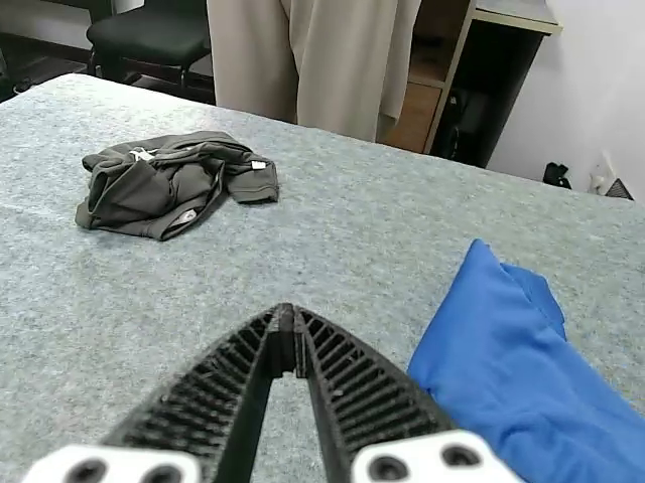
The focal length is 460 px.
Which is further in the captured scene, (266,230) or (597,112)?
(597,112)

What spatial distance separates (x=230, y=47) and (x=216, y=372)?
718 millimetres

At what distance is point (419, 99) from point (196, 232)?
99.3 centimetres

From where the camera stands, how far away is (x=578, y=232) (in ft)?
1.514

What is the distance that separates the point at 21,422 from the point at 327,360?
292mm

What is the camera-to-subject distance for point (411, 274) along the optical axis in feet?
1.356

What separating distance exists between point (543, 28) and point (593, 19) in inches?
4.38

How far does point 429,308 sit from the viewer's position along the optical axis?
0.384 meters

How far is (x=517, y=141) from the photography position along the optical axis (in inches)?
56.59

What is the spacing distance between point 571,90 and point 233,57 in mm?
946

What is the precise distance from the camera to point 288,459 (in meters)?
0.287

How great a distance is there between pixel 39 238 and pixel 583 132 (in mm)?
1256

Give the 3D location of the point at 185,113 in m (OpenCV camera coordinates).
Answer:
(-0.172, -0.170, 0.631)

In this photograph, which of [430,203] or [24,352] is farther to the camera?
[430,203]

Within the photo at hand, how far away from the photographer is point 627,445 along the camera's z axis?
0.939ft

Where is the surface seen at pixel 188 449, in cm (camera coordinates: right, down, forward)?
(-2.1, 3.6, 7.8)

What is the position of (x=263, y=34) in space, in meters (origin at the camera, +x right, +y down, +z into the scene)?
(-0.075, -0.317, 0.723)

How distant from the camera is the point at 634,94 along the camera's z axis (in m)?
1.031

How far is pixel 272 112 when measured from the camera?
32.24 inches

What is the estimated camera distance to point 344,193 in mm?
503

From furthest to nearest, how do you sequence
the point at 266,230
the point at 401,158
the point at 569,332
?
1. the point at 401,158
2. the point at 266,230
3. the point at 569,332

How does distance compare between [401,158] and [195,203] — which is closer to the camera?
[195,203]

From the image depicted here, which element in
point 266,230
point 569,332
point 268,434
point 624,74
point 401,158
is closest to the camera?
point 268,434
